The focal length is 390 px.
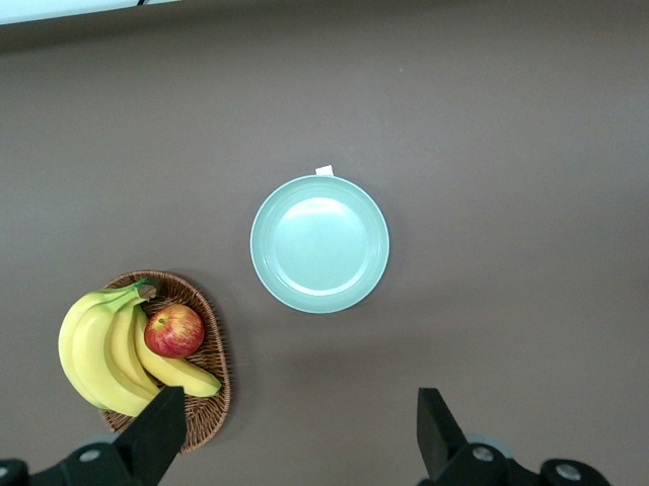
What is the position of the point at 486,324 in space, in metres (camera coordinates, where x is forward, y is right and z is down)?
(0.578, 0.234, 0.114)

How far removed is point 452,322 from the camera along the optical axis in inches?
22.85

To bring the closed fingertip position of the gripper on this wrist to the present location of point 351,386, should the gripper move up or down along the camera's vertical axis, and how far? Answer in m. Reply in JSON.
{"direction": "down", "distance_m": 0.148}

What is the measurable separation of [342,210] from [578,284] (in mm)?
362

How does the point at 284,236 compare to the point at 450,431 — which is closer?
the point at 450,431

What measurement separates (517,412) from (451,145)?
0.410m

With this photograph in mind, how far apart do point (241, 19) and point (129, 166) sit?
0.903 ft

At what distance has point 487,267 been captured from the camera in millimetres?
574

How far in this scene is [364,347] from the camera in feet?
1.932

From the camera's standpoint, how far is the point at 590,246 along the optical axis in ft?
1.855

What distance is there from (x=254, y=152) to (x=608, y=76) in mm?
518

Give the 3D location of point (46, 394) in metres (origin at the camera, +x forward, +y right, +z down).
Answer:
(0.618, -0.446, 0.233)

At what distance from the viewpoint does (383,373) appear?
0.590 metres

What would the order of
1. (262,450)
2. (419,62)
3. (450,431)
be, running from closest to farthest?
(450,431) → (419,62) → (262,450)

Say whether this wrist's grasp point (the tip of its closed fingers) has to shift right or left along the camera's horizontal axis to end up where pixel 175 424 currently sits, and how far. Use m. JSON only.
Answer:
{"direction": "left", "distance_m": 0.044}

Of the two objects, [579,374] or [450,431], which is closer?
[450,431]

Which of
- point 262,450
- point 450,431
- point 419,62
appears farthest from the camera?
point 262,450

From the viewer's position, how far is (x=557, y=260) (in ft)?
1.865

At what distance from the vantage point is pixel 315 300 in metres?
0.574

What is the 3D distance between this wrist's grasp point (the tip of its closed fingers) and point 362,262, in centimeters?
41.7

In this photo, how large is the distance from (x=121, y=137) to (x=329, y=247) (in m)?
0.356

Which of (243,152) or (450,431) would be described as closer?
(450,431)

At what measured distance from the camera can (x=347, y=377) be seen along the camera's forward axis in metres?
0.593

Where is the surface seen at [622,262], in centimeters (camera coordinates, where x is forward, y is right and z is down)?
(56.5, 42.7, 2.2)

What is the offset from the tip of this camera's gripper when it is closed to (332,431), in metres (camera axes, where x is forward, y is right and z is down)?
(0.434, 0.017, 0.220)

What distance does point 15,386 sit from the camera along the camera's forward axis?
2.031 feet

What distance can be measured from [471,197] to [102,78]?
1.894ft
